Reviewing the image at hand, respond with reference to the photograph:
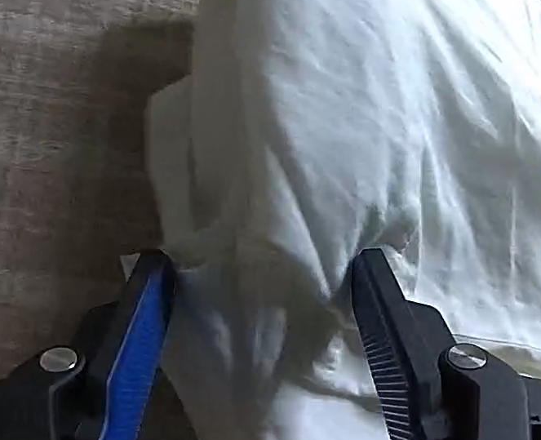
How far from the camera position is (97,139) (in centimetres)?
15.6

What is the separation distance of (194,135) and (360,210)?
0.156ft

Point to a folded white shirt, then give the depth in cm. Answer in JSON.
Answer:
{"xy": [402, 148], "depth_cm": 12.1}

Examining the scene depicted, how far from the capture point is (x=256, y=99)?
0.362 feet

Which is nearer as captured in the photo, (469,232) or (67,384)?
(67,384)

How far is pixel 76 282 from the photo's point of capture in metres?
0.148

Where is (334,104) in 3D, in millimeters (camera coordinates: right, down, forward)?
(15, -27, 115)

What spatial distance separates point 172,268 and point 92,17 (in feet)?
0.324

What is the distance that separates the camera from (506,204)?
0.146m

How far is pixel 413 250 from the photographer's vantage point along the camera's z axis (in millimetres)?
129

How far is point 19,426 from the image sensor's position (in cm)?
6.4

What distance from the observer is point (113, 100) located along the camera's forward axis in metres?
0.159

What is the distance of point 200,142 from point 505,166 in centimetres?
9.3

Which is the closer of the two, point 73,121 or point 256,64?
point 256,64

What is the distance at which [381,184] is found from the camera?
0.385 ft

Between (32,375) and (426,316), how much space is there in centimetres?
7.2

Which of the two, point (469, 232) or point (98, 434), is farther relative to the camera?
point (469, 232)

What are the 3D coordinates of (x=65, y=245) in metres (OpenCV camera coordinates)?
(-0.063, 0.010, 0.148)
